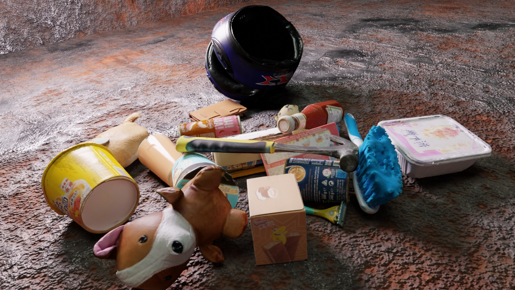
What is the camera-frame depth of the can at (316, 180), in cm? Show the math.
Edge pixels: (284, 172), (349, 177)
Actual span parallel to the image plane ≈ 11.4 cm
Span in the image = √((349 − 284)² + (177 − 172)²) = 65 px
Focal length ≈ 370 px
Distance from the camera = focal length × actual span ÷ span in the image = 370 × 11.4 ÷ 65 = 64.9 cm
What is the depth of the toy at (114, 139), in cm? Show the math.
Edge pixels: (89, 142), (137, 112)
Actual span parallel to the image plane ≈ 13.1 cm
Span in the image = √((137 − 89)² + (142 − 112)²) = 57 px
Distance from the camera = focal length × actual span ÷ span in the image = 370 × 13.1 ÷ 57 = 85.0 cm
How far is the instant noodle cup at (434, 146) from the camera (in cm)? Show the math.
Edge pixels: (377, 124), (491, 152)
Actual span parallel to the image plane ≈ 22.1 cm
Span in the image = √((491 − 377)² + (152 − 124)²) = 117 px
Distance from the camera = focal length × actual span ÷ span in the image = 370 × 22.1 ÷ 117 = 69.9 cm
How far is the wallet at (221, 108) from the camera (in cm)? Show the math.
Edge pixels: (188, 115), (246, 107)
Actual span parallel to the image plane ≈ 15.8 cm
Span in the image = √((246 − 188)² + (115 − 107)²) = 59 px
Distance from the camera = focal length × actual span ÷ span in the image = 370 × 15.8 ÷ 59 = 99.1 cm
